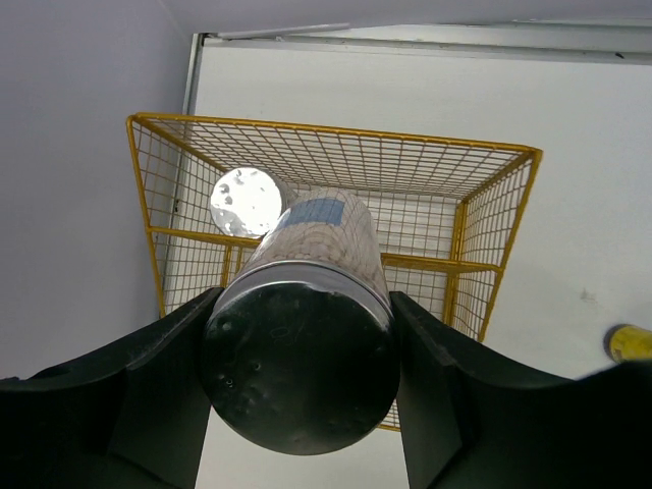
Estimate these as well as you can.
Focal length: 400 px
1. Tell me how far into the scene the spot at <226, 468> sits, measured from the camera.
approximately 487 millimeters
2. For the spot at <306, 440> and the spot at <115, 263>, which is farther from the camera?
the spot at <115, 263>
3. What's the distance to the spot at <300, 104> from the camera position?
approximately 495 millimeters
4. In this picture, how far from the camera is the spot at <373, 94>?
approximately 480 millimeters
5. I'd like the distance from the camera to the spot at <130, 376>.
approximately 75 millimeters
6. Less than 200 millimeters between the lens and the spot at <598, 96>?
nope
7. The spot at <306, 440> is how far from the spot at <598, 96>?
approximately 506 millimeters
